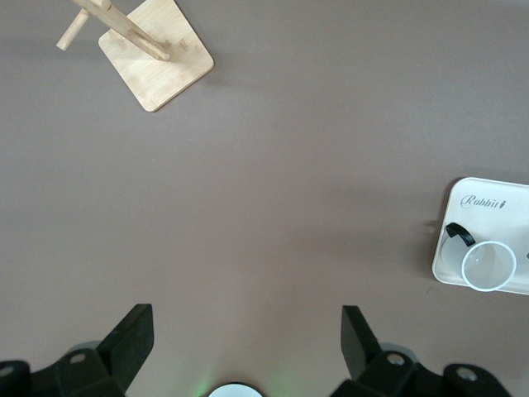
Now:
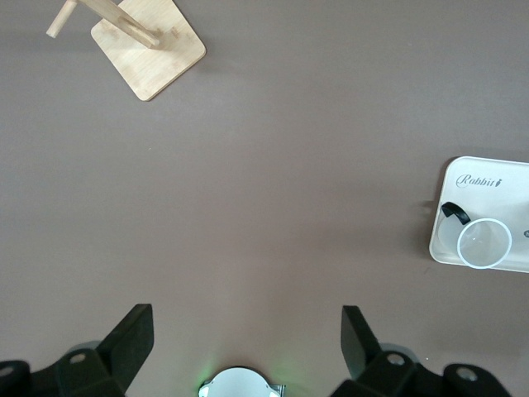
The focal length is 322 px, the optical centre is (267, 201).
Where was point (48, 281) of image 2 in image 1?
[43, 291]
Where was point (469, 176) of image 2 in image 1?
[474, 197]
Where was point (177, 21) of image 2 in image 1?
[186, 34]
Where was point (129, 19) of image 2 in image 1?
[139, 32]
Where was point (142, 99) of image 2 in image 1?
[148, 110]
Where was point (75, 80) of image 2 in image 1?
[80, 89]
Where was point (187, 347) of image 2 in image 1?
[183, 362]
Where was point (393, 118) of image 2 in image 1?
[400, 137]
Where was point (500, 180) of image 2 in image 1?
[504, 202]
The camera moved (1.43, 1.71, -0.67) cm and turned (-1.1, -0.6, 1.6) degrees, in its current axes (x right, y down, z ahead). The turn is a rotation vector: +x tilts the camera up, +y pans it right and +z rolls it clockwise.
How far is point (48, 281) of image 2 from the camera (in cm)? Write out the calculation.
In image 1: (43, 291)
Lens distortion: small
Corrected for the turn = (43, 291) rotated by (1.1, 0.6, -1.6) degrees = (52, 290)
Shift in y = 290 - 281 = 9 px, too small to triangulate
Depth ~ 70.9 cm
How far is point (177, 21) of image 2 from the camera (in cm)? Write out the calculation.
In image 1: (186, 34)
Lens distortion: small
Corrected for the turn = (186, 34) rotated by (1.1, 0.6, -1.6) degrees = (184, 29)
Shift in y = 29 - 21 = 8 px, too small to triangulate
Depth ~ 59.0 cm
